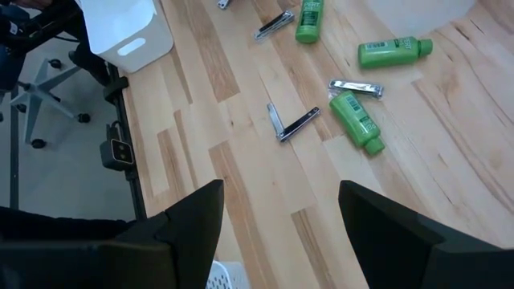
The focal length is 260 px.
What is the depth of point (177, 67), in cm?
52.2
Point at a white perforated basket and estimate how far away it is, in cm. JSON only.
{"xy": [227, 276], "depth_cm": 34.6}
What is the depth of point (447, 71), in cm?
37.7
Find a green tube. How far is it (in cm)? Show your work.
Pixel: (363, 129)
Endpoints: (338, 94), (378, 152)
Span in the image = √((378 − 338)² + (152 − 94)²) = 70 px
Real span ≈ 10.0 cm
Depth = focal length × real span ÷ span in the image = 260 × 10.0 ÷ 70 = 37.1 cm
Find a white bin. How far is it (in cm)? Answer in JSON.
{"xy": [116, 19], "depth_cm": 58.6}
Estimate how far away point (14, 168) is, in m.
1.75
